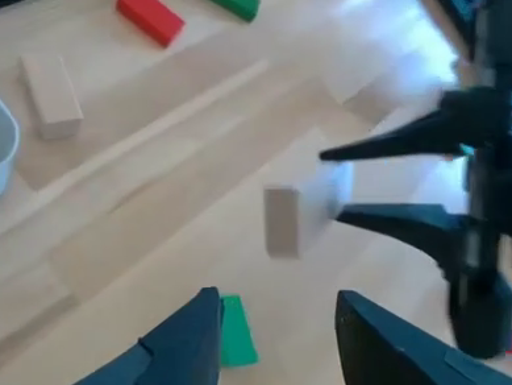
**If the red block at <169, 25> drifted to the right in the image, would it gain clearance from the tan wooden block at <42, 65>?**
yes

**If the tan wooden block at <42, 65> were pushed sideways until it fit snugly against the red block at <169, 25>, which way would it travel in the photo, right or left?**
right

